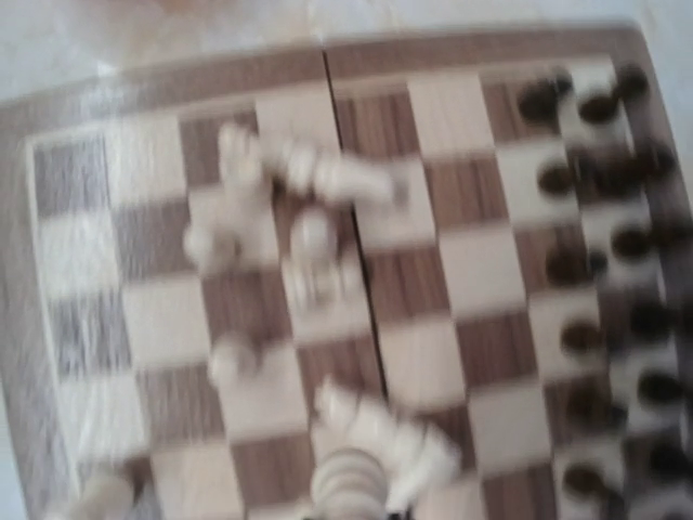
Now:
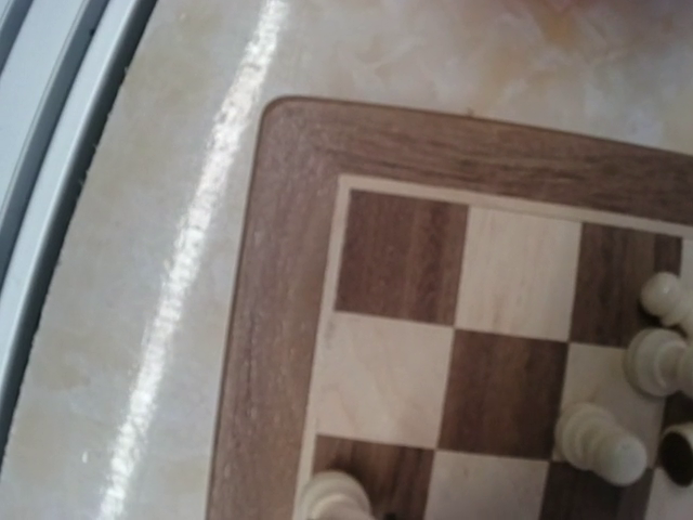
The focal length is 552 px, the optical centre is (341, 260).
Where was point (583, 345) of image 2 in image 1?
[197, 191]
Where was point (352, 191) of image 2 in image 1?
[34, 146]
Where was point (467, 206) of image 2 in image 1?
[102, 130]
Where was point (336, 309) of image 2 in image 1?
[39, 221]
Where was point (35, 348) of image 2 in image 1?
out of view
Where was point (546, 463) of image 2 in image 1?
[197, 279]
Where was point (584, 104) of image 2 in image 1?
[201, 43]
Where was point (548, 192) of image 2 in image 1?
[151, 104]
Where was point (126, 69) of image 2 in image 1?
out of view
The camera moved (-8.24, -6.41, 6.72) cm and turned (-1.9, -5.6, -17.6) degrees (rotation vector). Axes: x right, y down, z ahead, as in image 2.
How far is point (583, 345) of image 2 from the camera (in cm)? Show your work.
In image 1: (197, 191)
Lens distortion: too large to triangulate
Depth by eye: about 13.1 cm
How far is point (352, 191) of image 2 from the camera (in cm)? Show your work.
In image 1: (34, 146)
Lens distortion: too large to triangulate
Depth by eye: about 13.5 cm
